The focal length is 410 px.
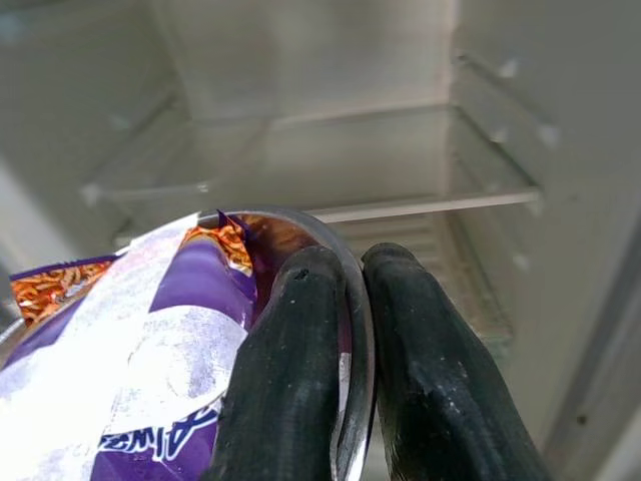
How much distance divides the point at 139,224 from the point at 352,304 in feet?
1.053

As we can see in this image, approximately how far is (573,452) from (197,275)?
0.350 meters

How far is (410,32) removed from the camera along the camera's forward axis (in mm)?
482

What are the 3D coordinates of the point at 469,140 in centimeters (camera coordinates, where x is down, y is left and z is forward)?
(-11.0, -17.1, 46.6)

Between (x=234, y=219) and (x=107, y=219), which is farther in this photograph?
(x=107, y=219)

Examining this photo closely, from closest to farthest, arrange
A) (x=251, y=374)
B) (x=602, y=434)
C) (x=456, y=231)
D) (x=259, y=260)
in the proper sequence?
(x=251, y=374), (x=259, y=260), (x=602, y=434), (x=456, y=231)

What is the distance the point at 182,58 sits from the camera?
50.1 centimetres

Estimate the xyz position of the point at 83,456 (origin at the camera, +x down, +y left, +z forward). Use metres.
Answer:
(0.047, 0.051, 0.087)

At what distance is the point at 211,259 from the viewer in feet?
0.412

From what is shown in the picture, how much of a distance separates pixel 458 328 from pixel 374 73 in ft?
1.634

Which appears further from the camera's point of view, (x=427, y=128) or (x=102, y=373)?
(x=427, y=128)

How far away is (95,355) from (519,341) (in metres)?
0.370

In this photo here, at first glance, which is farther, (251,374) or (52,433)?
(52,433)

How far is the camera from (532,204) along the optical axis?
327 millimetres

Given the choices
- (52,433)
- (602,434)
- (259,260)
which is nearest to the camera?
(52,433)

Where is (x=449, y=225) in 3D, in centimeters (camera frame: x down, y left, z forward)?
(-1.4, -17.0, 53.5)

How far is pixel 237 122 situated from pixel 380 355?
19.98 inches

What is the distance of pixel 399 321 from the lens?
69 millimetres

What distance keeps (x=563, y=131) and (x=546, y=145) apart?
25 millimetres

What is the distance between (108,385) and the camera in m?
0.097

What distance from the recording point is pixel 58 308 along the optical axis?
13.6cm

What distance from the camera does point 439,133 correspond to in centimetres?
54.6

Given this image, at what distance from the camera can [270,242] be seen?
0.139m
